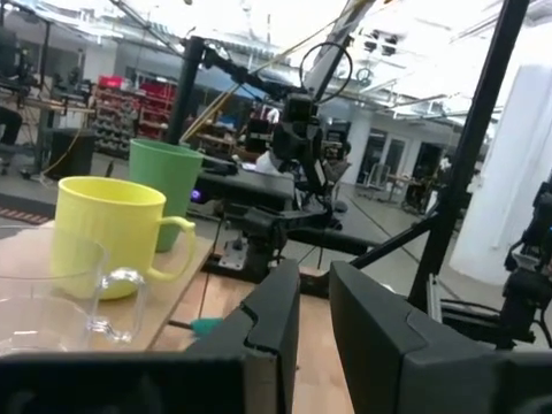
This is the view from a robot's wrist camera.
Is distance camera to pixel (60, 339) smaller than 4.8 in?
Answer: No
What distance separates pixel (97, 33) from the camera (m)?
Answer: 4.745 m
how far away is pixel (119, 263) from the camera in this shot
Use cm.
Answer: 31.0 cm
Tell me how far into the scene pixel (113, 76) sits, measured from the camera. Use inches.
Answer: 189.7 in
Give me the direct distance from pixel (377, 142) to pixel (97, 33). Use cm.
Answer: 386.9 cm
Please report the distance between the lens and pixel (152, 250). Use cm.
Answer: 34.2 cm
